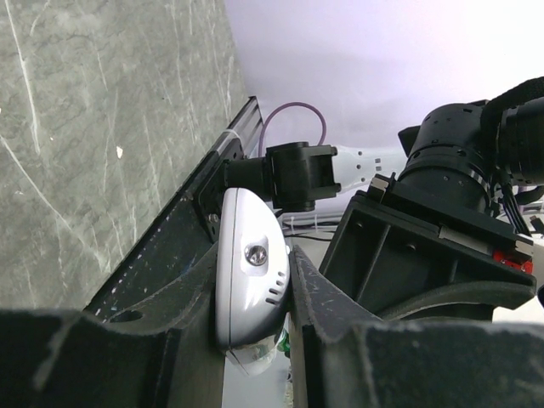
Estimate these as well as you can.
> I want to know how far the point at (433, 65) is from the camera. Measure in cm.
65.4 cm
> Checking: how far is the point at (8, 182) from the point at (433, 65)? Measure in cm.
67.0 cm
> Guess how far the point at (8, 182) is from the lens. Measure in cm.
21.0 cm
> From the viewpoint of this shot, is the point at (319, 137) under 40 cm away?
No
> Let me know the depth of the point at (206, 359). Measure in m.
0.087 m
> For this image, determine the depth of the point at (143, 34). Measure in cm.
36.4 cm
